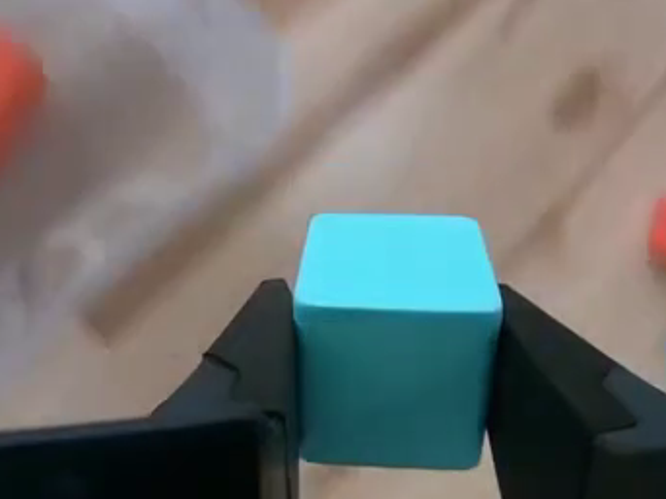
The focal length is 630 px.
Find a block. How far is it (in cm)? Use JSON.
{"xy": [399, 292], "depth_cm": 9.0}
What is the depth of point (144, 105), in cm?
24.3
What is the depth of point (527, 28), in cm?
29.3
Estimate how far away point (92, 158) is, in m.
0.236
